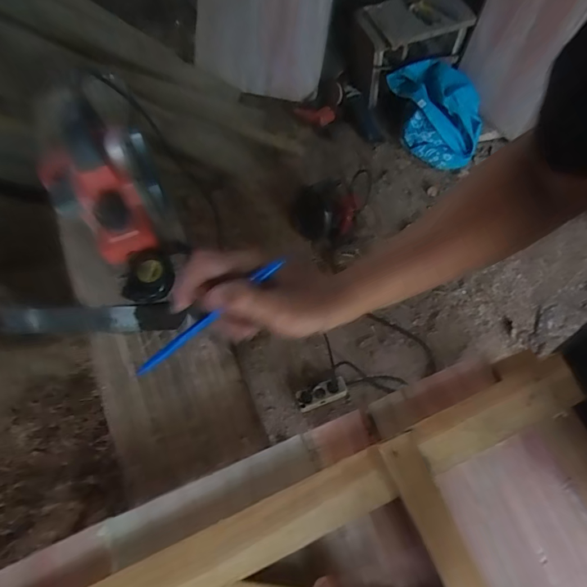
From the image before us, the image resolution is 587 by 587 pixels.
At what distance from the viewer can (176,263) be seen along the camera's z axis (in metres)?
0.646

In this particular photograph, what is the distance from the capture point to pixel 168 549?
1.455 feet

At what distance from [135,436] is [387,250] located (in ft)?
1.300

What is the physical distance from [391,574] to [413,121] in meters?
1.497

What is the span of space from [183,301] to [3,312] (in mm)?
675

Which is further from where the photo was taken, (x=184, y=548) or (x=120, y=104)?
(x=120, y=104)

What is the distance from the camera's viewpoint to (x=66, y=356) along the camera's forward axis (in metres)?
0.774

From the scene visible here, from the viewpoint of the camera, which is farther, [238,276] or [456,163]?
[456,163]

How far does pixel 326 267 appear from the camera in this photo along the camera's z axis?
152.6 centimetres

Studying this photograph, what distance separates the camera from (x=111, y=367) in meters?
0.594

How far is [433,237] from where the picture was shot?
0.398 m

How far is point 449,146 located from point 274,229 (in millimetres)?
705

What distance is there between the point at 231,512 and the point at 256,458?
5.9 centimetres

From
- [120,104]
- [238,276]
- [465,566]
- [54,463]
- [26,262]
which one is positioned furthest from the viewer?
[26,262]

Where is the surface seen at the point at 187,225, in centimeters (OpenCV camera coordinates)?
(-37.3, -23.9, 153.8)

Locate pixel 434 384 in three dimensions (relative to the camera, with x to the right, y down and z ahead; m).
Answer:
(0.165, 0.106, 0.508)

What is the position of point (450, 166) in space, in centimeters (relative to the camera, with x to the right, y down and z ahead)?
(57.9, -46.7, 161.0)

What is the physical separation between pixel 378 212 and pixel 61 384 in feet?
3.933

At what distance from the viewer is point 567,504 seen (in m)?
0.459

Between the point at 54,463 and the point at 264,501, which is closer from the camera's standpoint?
the point at 264,501

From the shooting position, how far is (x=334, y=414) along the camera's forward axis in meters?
1.323

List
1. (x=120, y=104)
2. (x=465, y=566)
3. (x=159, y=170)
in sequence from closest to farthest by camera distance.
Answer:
1. (x=465, y=566)
2. (x=120, y=104)
3. (x=159, y=170)

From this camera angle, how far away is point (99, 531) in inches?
18.09
